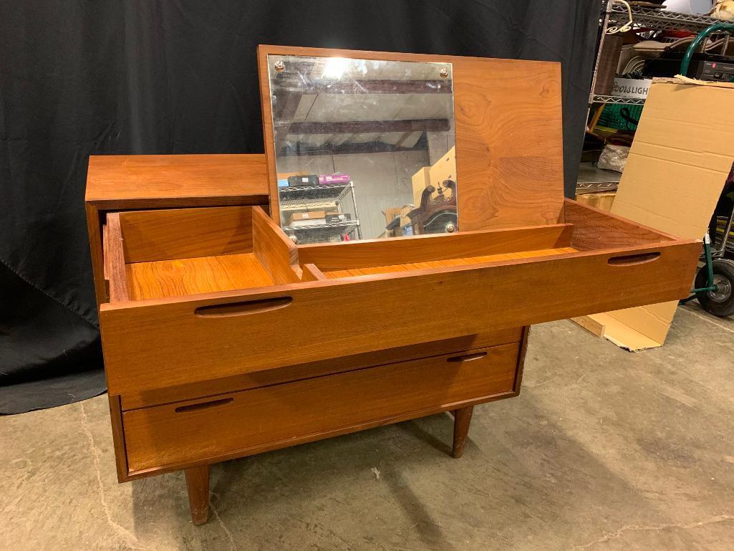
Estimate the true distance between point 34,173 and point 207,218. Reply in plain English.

Point 34,173 and point 207,218 sit about 0.53 meters from each other.

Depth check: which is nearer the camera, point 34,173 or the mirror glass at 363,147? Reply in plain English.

Measured from the camera, the closer of point 34,173 and the mirror glass at 363,147 is the mirror glass at 363,147.

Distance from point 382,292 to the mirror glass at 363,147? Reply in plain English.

A straight line from the mirror glass at 363,147 to point 382,292 would be 0.38 meters long.

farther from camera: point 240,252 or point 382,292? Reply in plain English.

Comparing point 382,292 and point 240,252, the more distant object is point 240,252.

